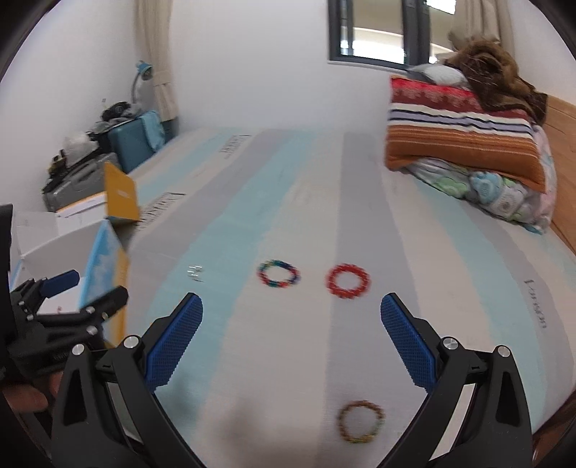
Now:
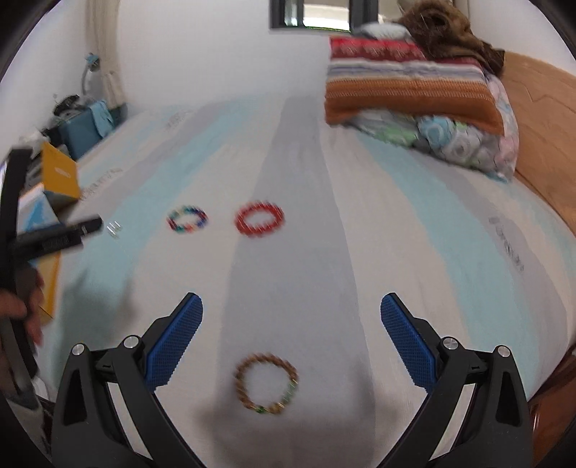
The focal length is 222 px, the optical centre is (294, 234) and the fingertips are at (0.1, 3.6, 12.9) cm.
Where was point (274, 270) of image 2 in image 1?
[365, 331]
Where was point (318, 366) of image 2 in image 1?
[398, 407]
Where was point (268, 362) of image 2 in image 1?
[363, 406]
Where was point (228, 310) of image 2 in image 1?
[330, 365]
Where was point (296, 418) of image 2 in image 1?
[380, 445]
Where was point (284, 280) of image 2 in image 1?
[374, 340]
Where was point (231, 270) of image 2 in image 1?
[330, 330]
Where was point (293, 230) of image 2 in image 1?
[378, 291]
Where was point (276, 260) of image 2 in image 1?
[366, 322]
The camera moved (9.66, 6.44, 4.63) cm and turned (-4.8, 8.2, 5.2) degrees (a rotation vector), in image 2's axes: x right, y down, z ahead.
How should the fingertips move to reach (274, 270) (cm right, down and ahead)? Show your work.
Match in image 1: (365, 331)
Lens distortion: too large to triangulate
Depth by eye ~ 26.5 cm
Right of the camera = (x - centre x) * depth / focal length = (274 - 294) * 26.5 / 222 = -2.4 cm
Down from the camera = (y - centre y) * depth / focal length = (270 - 234) * 26.5 / 222 = 4.3 cm
Offset = (right, down, depth) - fingertips = (-2.4, 4.3, 26.5) - (0.1, 3.6, 12.9) = (-2.5, 0.7, 13.6) cm
Is that point where the fingertips would close? no
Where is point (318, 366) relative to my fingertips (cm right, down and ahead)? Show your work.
Match in image 1: (398, 407)
Lens distortion: too large to triangulate
Depth by eye ~ 18.1 cm
Right of the camera ~ 2.3 cm
Down from the camera ~ 12.3 cm
Offset = (right, down, depth) - fingertips = (2.3, 12.3, 18.1) - (0.1, 3.6, 12.9) = (2.2, 8.7, 5.2) cm
Is that point where the fingertips would close? no
